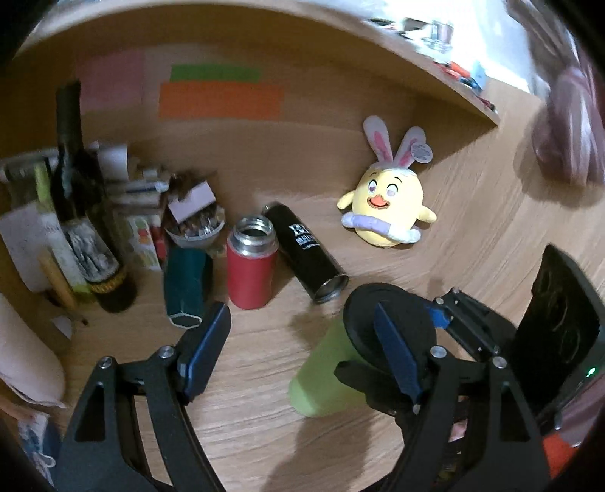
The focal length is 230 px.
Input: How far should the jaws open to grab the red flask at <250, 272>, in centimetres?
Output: Maybe 5.8 centimetres.
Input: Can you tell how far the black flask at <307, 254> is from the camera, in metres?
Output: Looks like 0.348 metres.
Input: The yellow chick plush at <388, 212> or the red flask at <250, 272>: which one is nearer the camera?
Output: the red flask
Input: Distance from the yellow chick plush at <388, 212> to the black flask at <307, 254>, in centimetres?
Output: Somewhere around 19.9 centimetres.
